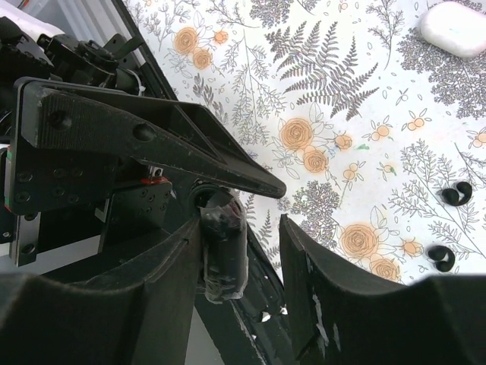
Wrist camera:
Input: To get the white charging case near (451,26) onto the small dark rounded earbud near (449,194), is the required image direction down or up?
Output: Down
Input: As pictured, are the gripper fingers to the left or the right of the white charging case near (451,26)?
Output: Left
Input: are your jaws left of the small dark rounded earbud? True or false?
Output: True
